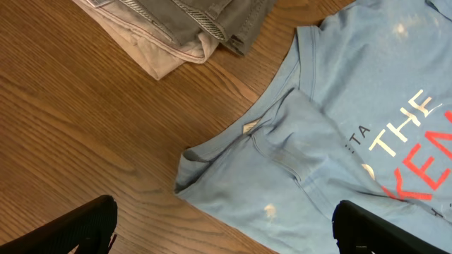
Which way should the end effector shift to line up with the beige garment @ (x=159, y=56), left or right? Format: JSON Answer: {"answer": "left"}
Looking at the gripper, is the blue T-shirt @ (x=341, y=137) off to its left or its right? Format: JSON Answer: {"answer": "right"}
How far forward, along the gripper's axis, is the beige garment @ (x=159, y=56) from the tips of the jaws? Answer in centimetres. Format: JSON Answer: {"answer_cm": 18.6}
